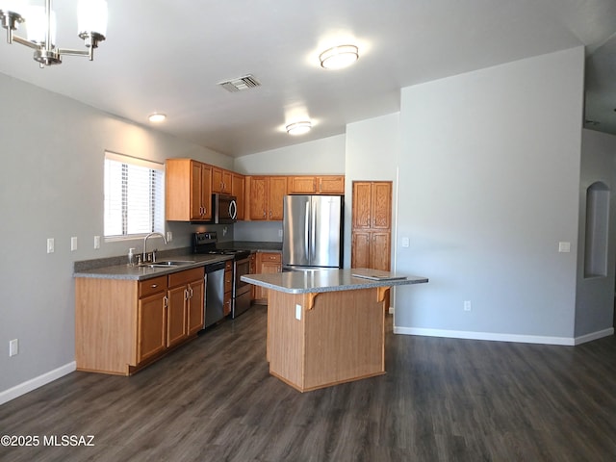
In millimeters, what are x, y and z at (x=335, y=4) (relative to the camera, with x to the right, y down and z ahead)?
(181, -1497, 2578)

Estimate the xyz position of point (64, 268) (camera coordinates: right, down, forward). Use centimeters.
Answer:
(-207, 31, 332)

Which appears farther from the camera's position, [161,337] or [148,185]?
[148,185]

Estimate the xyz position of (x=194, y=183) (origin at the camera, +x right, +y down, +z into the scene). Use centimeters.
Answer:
(-142, -60, 489)

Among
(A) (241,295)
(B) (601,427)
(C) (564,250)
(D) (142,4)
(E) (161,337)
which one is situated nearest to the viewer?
(D) (142,4)

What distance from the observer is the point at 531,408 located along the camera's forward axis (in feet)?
9.48

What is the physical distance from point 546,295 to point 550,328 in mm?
377

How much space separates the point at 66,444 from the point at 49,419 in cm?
40

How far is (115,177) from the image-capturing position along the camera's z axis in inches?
158

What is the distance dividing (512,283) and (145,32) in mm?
4364

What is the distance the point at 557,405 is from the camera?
2951mm

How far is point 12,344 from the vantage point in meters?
2.88

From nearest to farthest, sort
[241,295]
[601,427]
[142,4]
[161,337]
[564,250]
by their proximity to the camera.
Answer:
1. [142,4]
2. [601,427]
3. [161,337]
4. [564,250]
5. [241,295]

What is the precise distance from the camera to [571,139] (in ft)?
14.3

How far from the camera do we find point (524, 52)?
416 cm

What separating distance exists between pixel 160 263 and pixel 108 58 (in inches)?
89.3

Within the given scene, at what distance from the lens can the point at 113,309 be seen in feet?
11.0

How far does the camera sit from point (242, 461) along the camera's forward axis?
7.23 feet

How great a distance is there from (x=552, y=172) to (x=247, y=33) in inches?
144

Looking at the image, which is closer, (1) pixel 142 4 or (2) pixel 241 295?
(1) pixel 142 4

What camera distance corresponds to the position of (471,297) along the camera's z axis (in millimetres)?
4605

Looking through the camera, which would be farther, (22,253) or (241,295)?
(241,295)

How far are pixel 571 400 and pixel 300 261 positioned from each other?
3.70 meters
